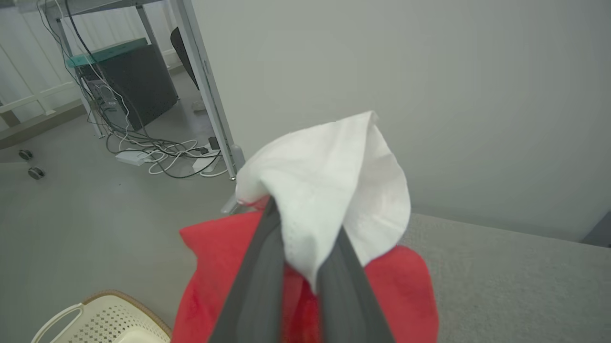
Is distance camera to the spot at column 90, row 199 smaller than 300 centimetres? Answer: Yes
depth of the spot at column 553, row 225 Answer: 51.8 centimetres
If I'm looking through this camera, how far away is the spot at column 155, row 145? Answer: 134.6 centimetres
